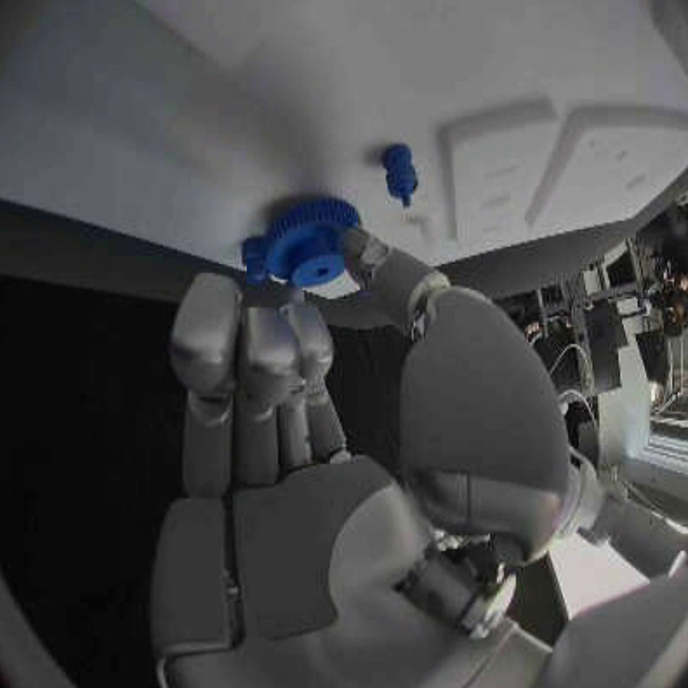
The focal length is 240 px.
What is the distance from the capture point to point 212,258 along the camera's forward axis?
0.496 ft

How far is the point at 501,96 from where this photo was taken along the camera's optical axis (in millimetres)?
55

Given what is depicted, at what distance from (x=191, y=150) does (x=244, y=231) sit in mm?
63

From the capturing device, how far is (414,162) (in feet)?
0.307

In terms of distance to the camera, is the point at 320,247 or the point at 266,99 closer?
the point at 266,99

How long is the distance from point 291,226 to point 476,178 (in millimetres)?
97

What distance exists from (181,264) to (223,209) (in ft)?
0.282

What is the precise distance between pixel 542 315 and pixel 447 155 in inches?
50.16

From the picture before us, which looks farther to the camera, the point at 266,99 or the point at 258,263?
the point at 258,263

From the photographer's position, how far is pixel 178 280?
7.25 inches

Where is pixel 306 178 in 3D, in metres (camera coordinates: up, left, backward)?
(0.062, 0.018, -0.097)

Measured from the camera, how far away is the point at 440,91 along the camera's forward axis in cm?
5.8

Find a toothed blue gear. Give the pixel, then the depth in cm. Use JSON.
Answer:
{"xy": [308, 240], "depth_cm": 12.1}

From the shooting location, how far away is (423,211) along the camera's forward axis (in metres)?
0.134

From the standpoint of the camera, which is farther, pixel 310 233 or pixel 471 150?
pixel 310 233

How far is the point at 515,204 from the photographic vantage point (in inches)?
4.65

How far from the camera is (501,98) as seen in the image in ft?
0.183

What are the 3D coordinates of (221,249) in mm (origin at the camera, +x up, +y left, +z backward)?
(51, 85, -143)
